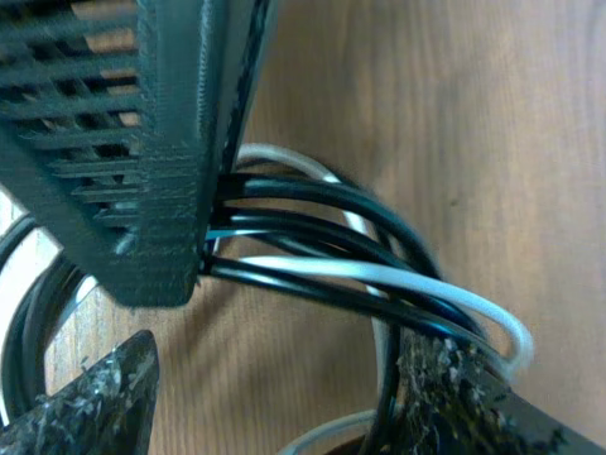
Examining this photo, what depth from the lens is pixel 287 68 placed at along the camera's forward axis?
23.3 cm

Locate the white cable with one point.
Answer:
[380, 274]

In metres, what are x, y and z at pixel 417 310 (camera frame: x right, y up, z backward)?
(0.024, -0.017, -0.088)

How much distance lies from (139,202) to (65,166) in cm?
1.3

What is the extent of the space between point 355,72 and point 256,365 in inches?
6.99

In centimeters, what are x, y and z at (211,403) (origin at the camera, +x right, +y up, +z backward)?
(-4.5, -8.6, -19.7)

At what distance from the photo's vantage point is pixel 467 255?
0.864ft

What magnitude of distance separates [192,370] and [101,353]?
0.043 metres

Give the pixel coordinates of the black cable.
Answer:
[291,234]

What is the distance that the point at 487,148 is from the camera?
280mm

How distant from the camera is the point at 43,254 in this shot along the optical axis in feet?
0.580

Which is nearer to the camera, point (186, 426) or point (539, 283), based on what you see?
point (186, 426)

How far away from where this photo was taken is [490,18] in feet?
0.970

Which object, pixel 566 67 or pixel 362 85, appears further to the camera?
pixel 566 67

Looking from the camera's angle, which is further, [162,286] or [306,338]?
[306,338]

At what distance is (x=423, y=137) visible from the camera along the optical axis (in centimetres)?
26.2

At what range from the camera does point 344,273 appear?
0.086 meters

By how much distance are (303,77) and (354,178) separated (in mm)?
65

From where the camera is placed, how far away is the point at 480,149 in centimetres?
27.7
